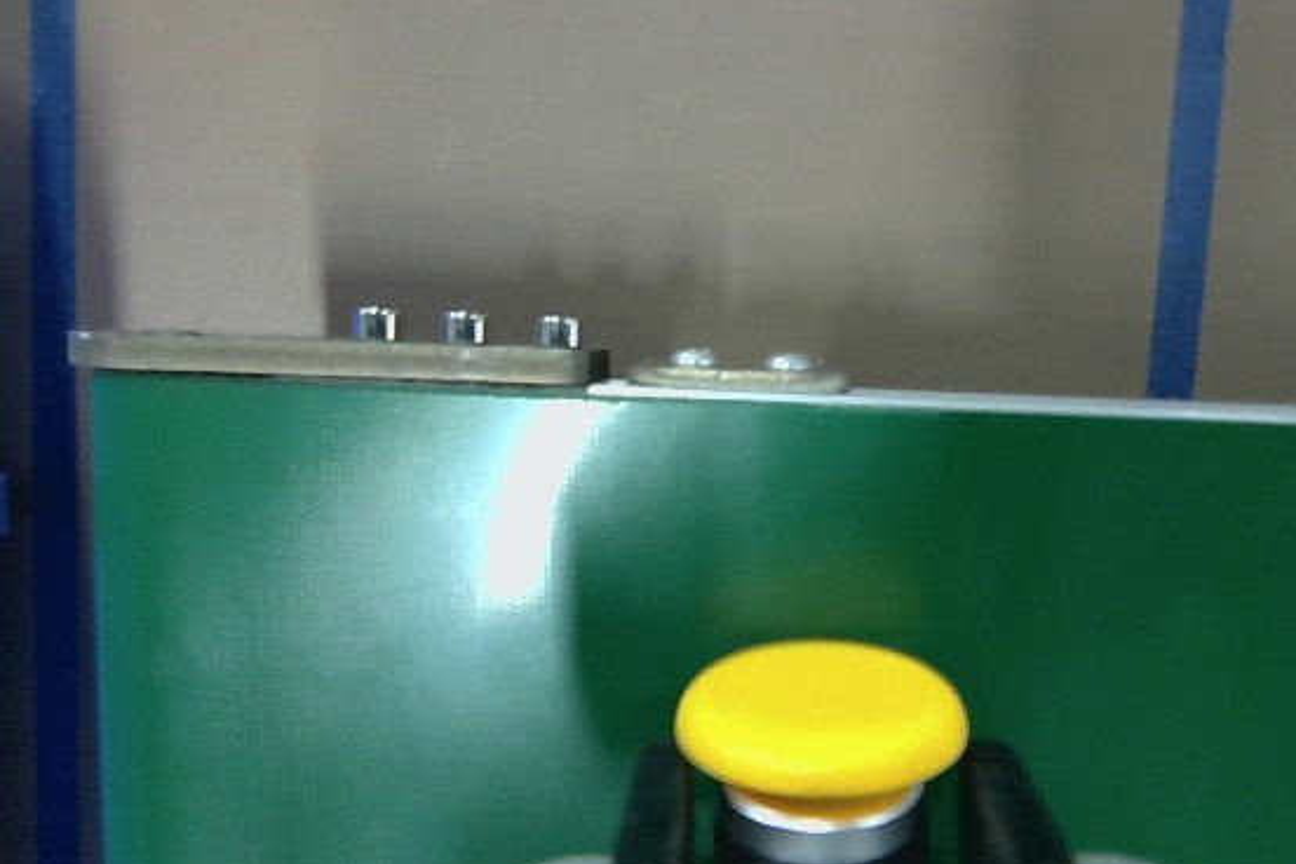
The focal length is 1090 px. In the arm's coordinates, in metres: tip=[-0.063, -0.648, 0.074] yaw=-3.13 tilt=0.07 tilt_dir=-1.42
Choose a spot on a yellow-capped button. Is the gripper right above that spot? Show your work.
Yellow-capped button: at (820, 707)
Going straight down, the gripper lands at: (842, 803)
Offset right in the picture ≈ -0.003 m
Offset up in the picture ≈ 0.018 m
Picture right, in the arm's axes = (cos(yaw), sin(yaw)) = (cos(-3.13), sin(-3.13)) = (-1.000, -0.012)
Picture up, in the arm's axes = (-sin(yaw), cos(yaw)) = (0.012, -1.000)
Move = offset right × picture right + offset up × picture up = -0.003 × (-1.000, -0.012) + 0.018 × (0.012, -1.000) = (0.003, -0.018) m
Target = tip + move = (-0.063, -0.648) + (0.003, -0.018) = (-0.060, -0.666) m
Length of the move = √(0.003² + (-0.018)²) = 0.018 m
Lined up (within 0.02 m)? 0.018 < 0.02, so yes
